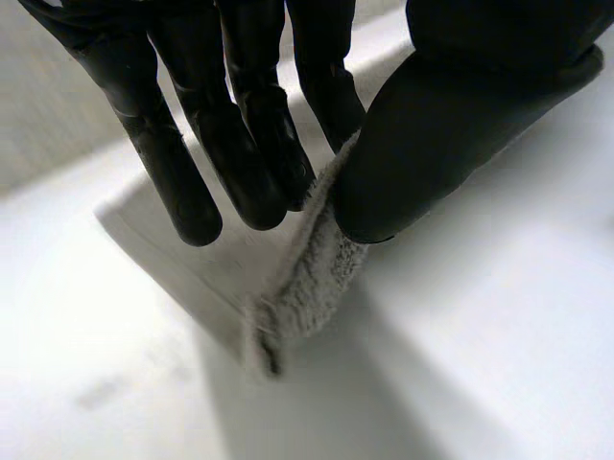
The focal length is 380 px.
what depth is pixel (125,139) at
(A) 33 cm (B) 67 cm
-> (B) 67 cm
distance pixel (38,85) and pixel (101,91)
(A) 9 cm (B) 12 cm
-> (A) 9 cm
Depth reading at pixel (38,85)?
(A) 94 cm (B) 37 cm (C) 23 cm (D) 59 cm
-> (D) 59 cm
